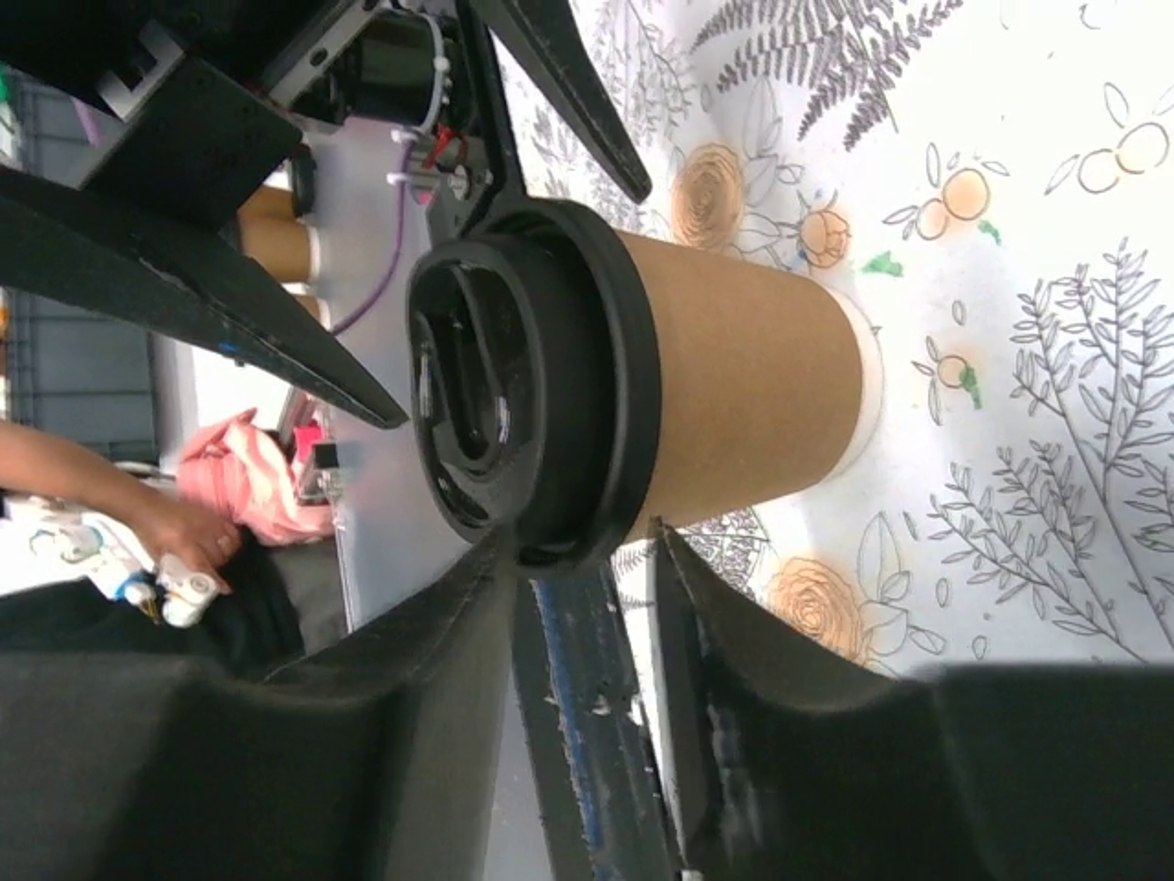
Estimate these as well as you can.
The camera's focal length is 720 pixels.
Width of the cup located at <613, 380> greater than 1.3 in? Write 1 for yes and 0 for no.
1
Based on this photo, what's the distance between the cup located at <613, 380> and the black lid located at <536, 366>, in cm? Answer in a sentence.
The distance separating the cup located at <613, 380> and the black lid located at <536, 366> is roughly 1.6 cm.
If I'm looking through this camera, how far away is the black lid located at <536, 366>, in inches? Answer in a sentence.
The estimated depth of the black lid located at <536, 366> from the camera is 5.4 in.
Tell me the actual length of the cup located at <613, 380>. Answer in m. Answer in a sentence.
Lengthwise, the cup located at <613, 380> comes in at around 0.117 m.
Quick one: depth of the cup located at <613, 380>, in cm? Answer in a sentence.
In camera coordinates, the cup located at <613, 380> has a depth of 14.2 cm.
